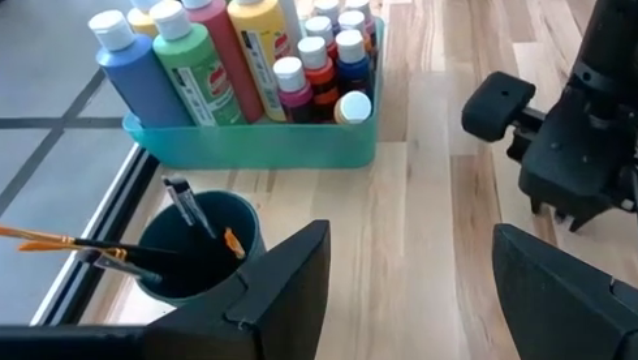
[request] A crop window starts centred on the image; to bring it closer to the cup, should it slide right or left? Format: JSON
[reply] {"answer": "left"}
[request] Want the blue bottle near x=126, y=59 closer to the image centre? Push it from which side, right or left? Format: JSON
[reply] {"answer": "left"}
